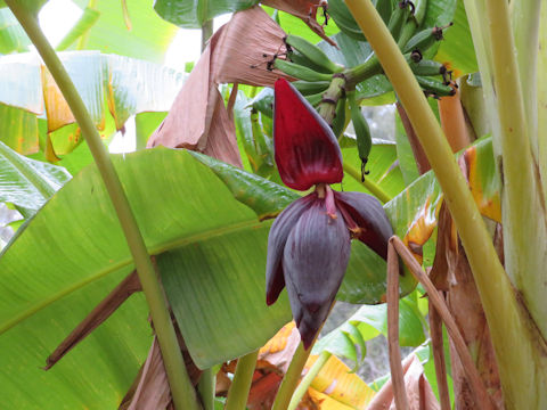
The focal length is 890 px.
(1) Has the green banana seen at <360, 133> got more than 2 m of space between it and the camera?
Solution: No.
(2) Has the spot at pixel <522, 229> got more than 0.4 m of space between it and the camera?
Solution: Yes.
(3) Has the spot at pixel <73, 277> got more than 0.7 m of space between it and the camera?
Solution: Yes.
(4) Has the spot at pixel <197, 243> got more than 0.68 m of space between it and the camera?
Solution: Yes.
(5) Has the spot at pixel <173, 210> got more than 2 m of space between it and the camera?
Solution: No.
